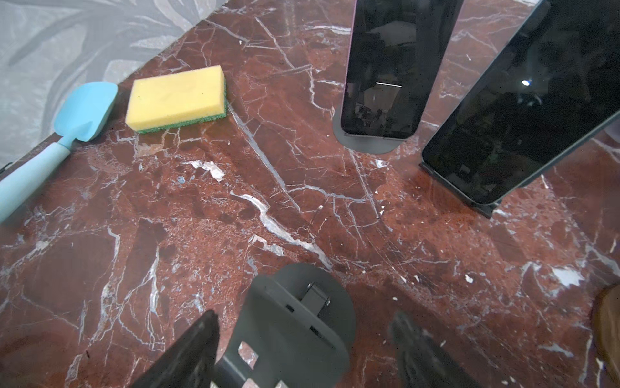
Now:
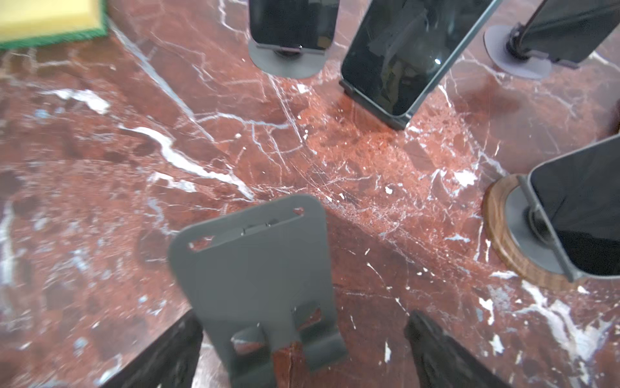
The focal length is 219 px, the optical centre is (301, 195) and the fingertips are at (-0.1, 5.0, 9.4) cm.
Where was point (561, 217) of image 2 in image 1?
out of view
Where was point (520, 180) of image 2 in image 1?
out of view
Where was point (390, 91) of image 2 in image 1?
[477, 177]
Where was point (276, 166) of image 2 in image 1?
[353, 240]
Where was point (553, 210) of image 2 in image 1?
out of view
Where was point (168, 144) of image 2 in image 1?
[264, 211]
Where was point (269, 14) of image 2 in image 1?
[360, 112]
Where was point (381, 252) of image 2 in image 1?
[458, 347]
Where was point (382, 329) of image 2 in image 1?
out of view
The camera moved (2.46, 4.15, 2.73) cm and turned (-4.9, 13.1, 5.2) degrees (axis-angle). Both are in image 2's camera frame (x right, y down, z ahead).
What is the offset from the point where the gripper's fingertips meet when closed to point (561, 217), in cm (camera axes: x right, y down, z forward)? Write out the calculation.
Same point in image 1: out of view, so can't triangulate
Depth by eye ≈ 14.3 cm
Right of the camera = (x - centre x) × depth / focal length = (561 - 301) × 14.3 / 219 = 17.0 cm
Down from the camera = (y - centre y) × depth / focal length = (217 - 195) × 14.3 / 219 = 1.4 cm
Offset = (right, down, depth) - fingertips = (17.0, 1.4, 14.3) - (-0.1, 5.0, 9.4) = (17.1, -3.6, 4.9) cm
Would the fingertips close on that exact spot? no
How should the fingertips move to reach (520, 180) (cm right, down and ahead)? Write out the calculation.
Same point in image 1: out of view, so can't triangulate
Depth by eye ≈ 16.1 cm
Right of the camera = (x - centre x) × depth / focal length = (520 - 301) × 16.1 / 219 = 16.1 cm
Down from the camera = (y - centre y) × depth / focal length = (180 - 195) × 16.1 / 219 = -1.1 cm
Offset = (right, down, depth) - fingertips = (16.1, -1.1, 16.1) - (-0.1, 5.0, 9.4) = (16.2, -6.1, 6.7) cm
Would the fingertips close on that exact spot? no
